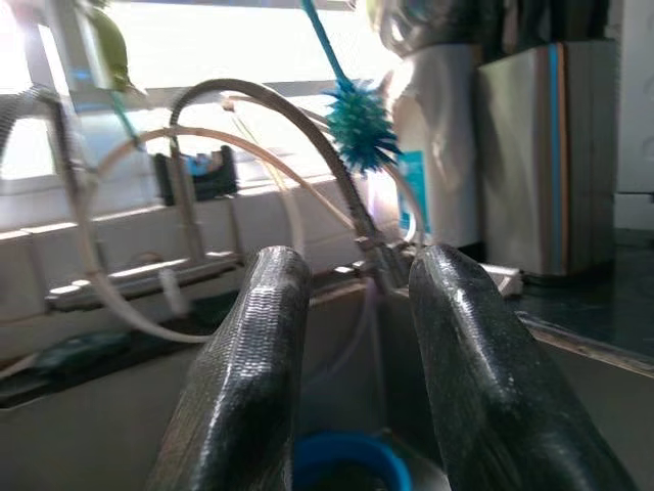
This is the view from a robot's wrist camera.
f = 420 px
what is distance between pixel (514, 27) and pixel (28, 426)
Report lengths in mm.

Approximately 565mm.

How distant is pixel (152, 295) from pixel (154, 275), in mm?

Approximately 20mm.

Now find how far pixel (356, 164) is from pixel (587, 183). Report lengths in mm.

Approximately 233mm.

Which one's nearer, pixel (514, 27) or pixel (464, 158)?

Pixel (514, 27).

does the camera sit more than 650mm from pixel (28, 426)
(yes/no)

No.

What distance is pixel (152, 295) from the camera at, in mm?

Approximately 395mm.

